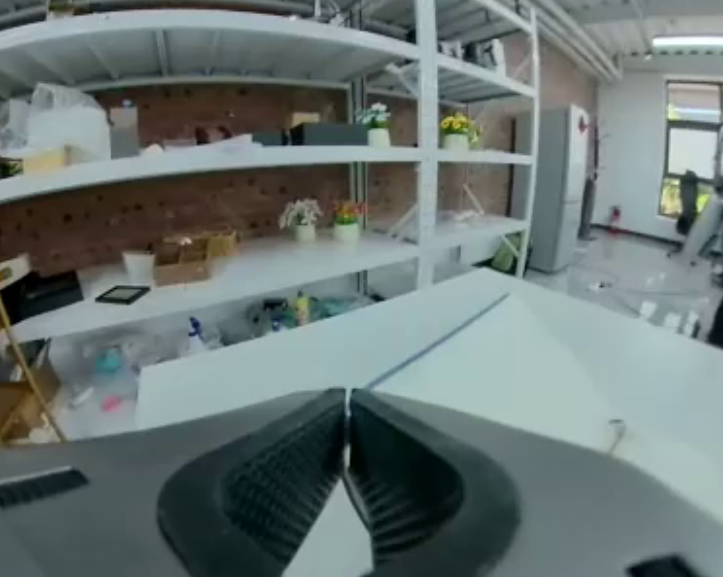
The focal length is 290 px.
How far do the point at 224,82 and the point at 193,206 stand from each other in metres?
0.646

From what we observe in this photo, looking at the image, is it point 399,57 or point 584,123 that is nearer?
point 399,57

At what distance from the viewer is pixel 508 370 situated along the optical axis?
0.301m

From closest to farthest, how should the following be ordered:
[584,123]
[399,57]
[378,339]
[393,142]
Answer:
[378,339] → [399,57] → [393,142] → [584,123]

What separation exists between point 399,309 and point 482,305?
13.1 centimetres

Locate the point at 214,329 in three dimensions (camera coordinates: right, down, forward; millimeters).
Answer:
(-739, 221, 1395)

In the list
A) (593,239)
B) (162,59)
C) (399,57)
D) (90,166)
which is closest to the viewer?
(90,166)

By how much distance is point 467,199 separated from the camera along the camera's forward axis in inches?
88.51

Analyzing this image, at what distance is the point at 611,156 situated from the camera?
3.412m

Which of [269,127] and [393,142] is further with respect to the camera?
[393,142]

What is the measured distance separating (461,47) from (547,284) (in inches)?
77.48

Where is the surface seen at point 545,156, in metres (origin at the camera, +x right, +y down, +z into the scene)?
(1.636, -1.115, 2.193)

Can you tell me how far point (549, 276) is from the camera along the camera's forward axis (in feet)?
8.098

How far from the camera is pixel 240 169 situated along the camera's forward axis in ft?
4.405

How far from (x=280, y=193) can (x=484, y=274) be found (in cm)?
126.2

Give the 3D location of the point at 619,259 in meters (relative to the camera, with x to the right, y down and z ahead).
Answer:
(3.002, -0.250, 2.815)

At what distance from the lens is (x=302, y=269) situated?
1047mm

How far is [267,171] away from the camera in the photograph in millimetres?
1419

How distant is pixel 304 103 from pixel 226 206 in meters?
0.706

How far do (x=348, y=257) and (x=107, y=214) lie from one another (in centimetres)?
116.4

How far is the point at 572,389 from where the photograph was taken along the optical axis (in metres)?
0.262

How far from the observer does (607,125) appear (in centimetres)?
340.5

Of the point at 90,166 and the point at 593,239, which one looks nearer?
the point at 90,166
